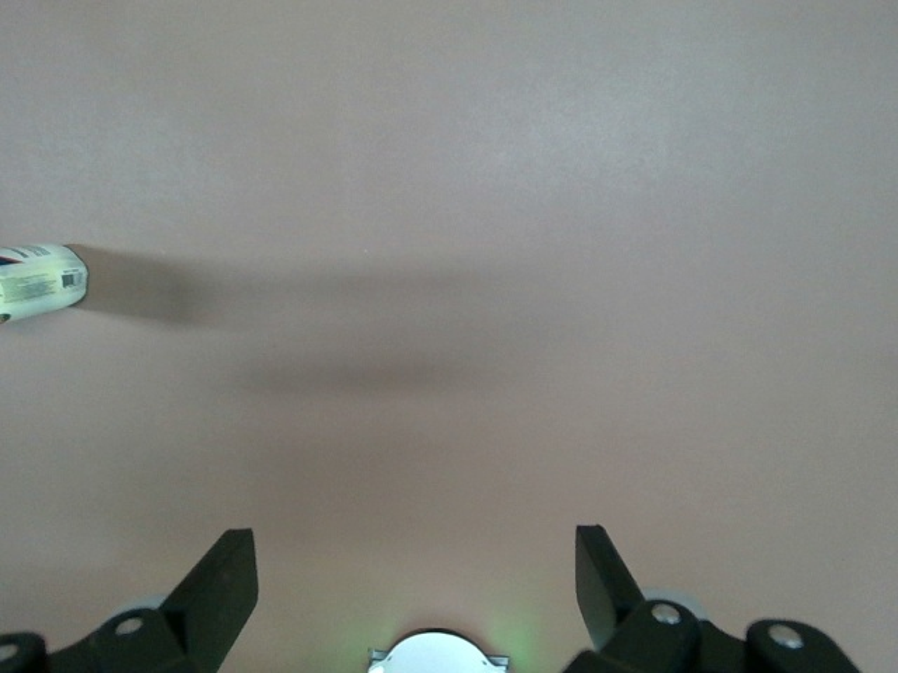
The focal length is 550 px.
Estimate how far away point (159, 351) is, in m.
0.631
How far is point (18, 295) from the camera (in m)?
0.511
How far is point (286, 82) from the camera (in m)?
0.547
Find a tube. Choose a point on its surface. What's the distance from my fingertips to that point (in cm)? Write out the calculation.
Where the fingertips would meet: at (416, 536), depth ≈ 16.4 cm
Tube: at (39, 281), depth ≈ 53.3 cm
Forward = object depth - fingertip depth = 53.3 - 16.4 = 36.9 cm
Right of the fingertips ≈ -39.8 cm
Down from the fingertips ≈ -11.7 cm
Straight-line distance = √(forward² + right² + down²) = √(36.9² + (-39.8)² + (-11.7)²) = 55.5 cm
